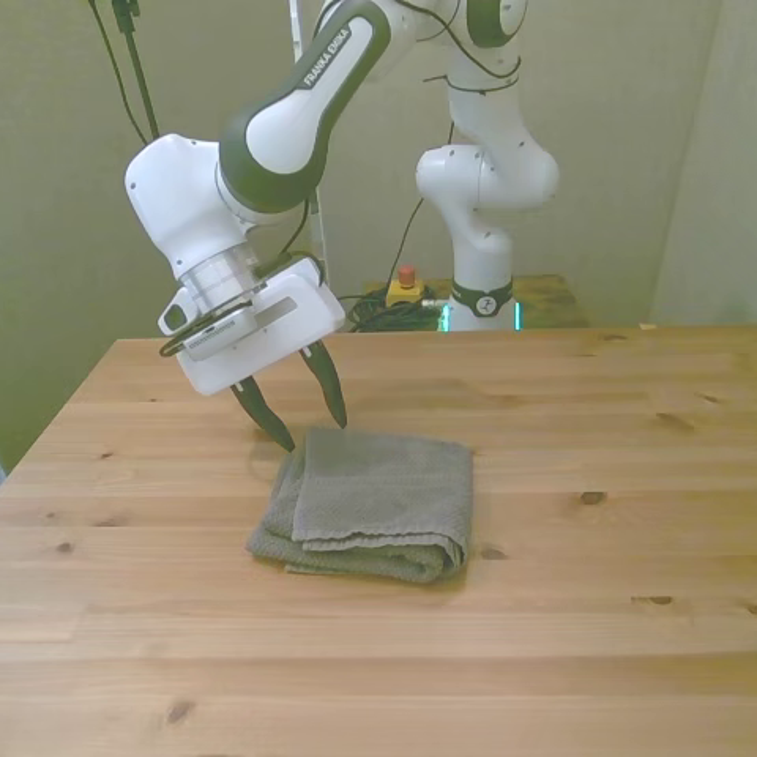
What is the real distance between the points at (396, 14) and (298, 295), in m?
0.333
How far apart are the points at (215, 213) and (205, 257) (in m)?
0.048
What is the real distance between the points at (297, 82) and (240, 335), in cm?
25.8
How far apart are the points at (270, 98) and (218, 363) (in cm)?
28.0
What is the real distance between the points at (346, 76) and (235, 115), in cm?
12.0
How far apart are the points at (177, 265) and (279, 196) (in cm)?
13.8
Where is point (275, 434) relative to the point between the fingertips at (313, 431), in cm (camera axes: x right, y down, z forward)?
-4.4, 0.4, 0.4
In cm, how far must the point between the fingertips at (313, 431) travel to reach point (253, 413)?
7.1
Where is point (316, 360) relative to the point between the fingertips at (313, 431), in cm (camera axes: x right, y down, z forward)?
0.9, -8.0, -4.6
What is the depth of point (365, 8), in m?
0.632
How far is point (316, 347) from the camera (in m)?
0.659
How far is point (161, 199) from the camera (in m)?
0.612
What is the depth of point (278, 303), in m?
0.647
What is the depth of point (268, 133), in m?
0.560
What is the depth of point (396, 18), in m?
0.683
